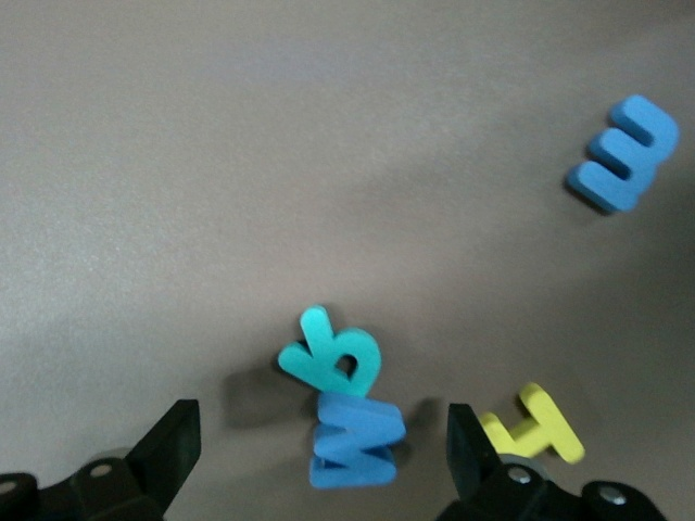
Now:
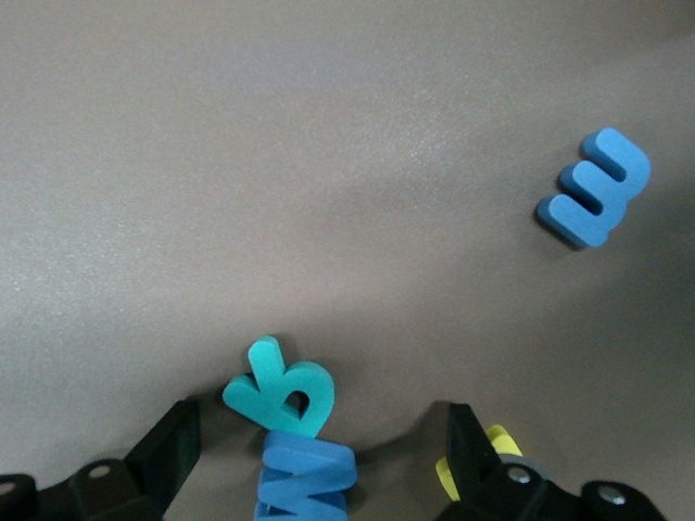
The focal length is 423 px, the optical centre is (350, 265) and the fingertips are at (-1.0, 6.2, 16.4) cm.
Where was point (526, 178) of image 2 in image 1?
[555, 148]
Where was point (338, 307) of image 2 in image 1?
[380, 277]
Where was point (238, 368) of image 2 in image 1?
[290, 335]
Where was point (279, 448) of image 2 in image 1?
[332, 407]
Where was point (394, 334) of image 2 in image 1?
[434, 300]
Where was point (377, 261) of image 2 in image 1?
[415, 231]
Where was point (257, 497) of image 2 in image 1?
[313, 452]
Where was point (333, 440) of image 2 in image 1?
[381, 398]
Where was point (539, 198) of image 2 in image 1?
[568, 166]
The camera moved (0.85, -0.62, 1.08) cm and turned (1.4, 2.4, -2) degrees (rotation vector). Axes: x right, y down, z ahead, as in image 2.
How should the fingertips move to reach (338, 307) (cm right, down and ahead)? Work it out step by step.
Match in image 1: (380, 277)
Lens distortion: small
Without the rotation = (380, 277) rotated by (-1.4, -2.4, 2) degrees = (362, 288)
Shift in x = 362 - 338 = 24 px
Pixels from centre = 362 - 350 = 12 px
Depth = (focal length * move right - pixels from centre * move ahead) / shift = (423 * 0.85 - 12 * 1.08) / 24 = (359.55 - 12.96) / 24 = 346.59 / 24 = 14.4 cm
Right of the camera = (x - centre x) * depth / focal length = (338 - 350) * 14.4 / 423 = -0.4 cm
Down from the camera = (y - centre y) * depth / focal length = (307 - 265) * 14.4 / 423 = 1.4 cm
Offset = (right, down, depth) - fingertips = (-0.4, 1.4, 14.4) - (-1.0, 6.2, 16.4) = (0.6, -4.8, -2.0) cm
Is that point where the fingertips would close? no
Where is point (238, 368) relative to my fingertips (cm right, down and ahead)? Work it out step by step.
Match in image 1: (290, 335)
Lens distortion: small
Without the rotation = (290, 335) rotated by (-1.4, -2.4, 2) degrees = (269, 344)
Shift in x = 269 - 238 = 31 px
Pixels from centre = 269 - 350 = -81 px
Depth = (focal length * move right - pixels from centre * move ahead) / shift = (423 * 0.85 - (-81) * 1.08) / 31 = (359.55 - (-87.48)) / 31 = 447.03 / 31 = 14.4 cm
Right of the camera = (x - centre x) * depth / focal length = (238 - 350) * 14.4 / 423 = -3.8 cm
Down from the camera = (y - centre y) * depth / focal length = (368 - 265) * 14.4 / 423 = 3.5 cm
Offset = (right, down, depth) - fingertips = (-3.8, 3.5, 14.4) - (-1.0, 6.2, 16.4) = (-2.8, -2.7, -2.0) cm
Is that point where the fingertips would close? no
